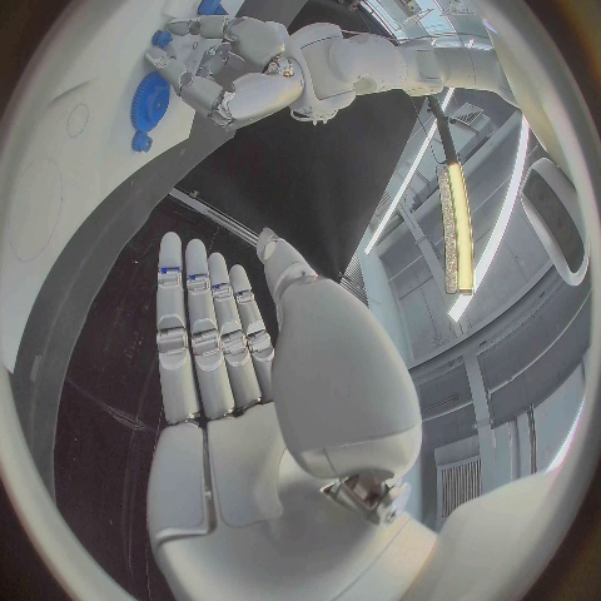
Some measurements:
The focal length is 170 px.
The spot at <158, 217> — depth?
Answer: about 66.2 cm
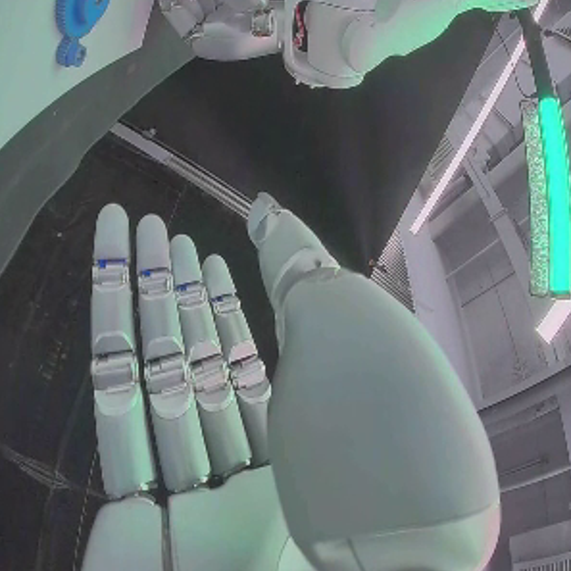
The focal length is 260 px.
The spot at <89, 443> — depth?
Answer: about 52.0 cm
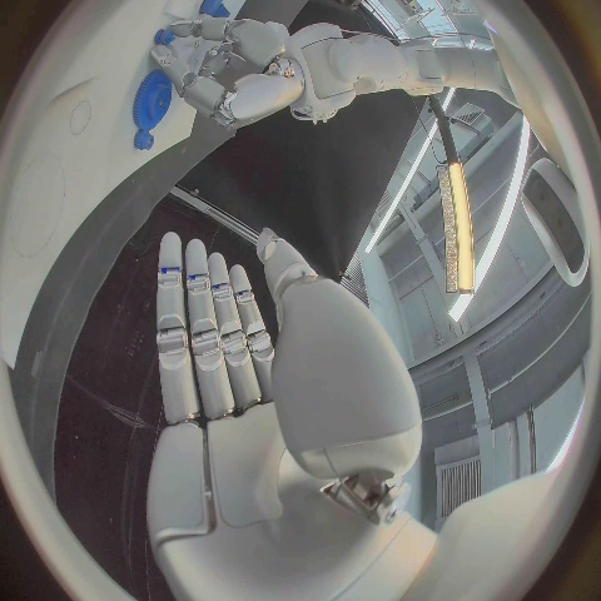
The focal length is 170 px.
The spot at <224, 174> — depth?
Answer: about 76.9 cm
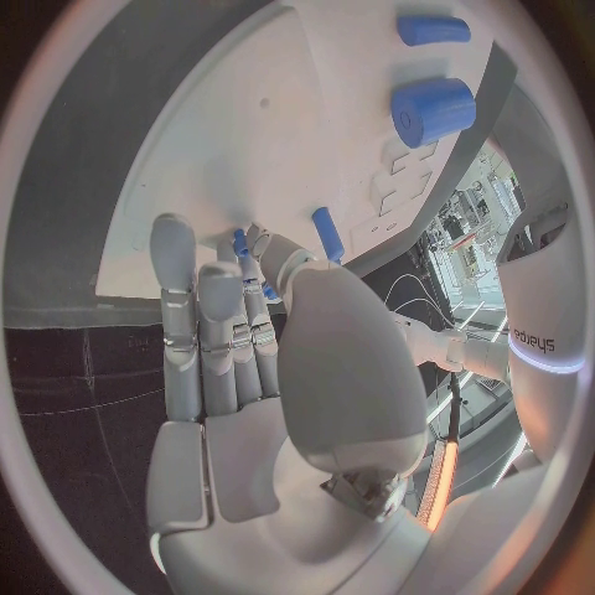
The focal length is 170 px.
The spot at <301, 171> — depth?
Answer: about 11.2 cm
